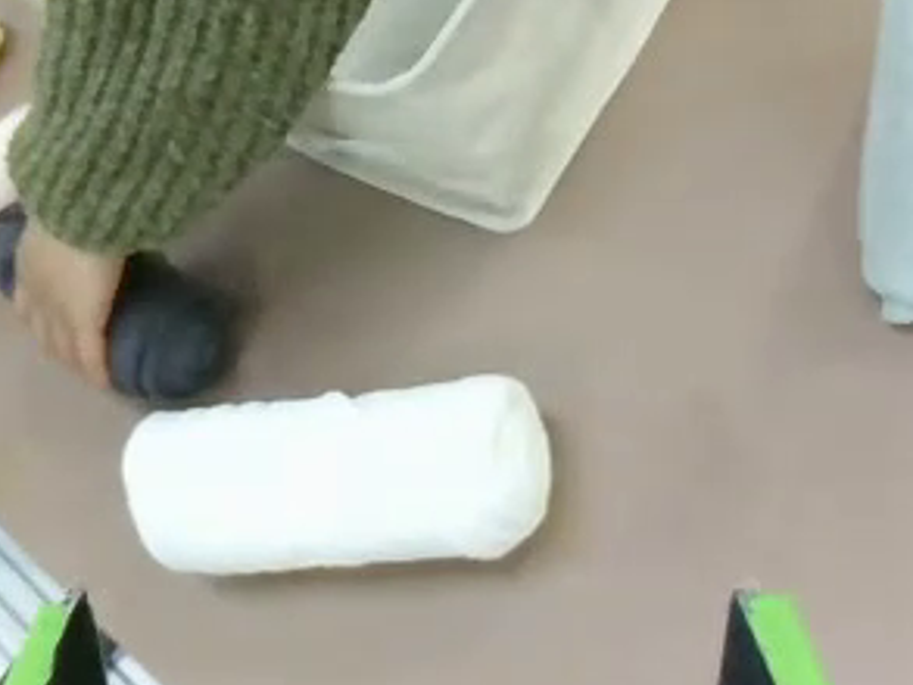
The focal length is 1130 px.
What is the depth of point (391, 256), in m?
0.661
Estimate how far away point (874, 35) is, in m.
0.569
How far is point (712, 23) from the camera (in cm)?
62.2
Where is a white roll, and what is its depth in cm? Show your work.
Location: (334, 474)
Opposite edges: (329, 392), (349, 569)
Apparent span = √((349 − 329)² + (569 − 392)²) = 178 px
Physical span ≈ 8.6 cm
Depth = focal length × physical span ÷ apparent span = 1130 × 8.6 ÷ 178 = 54.6 cm
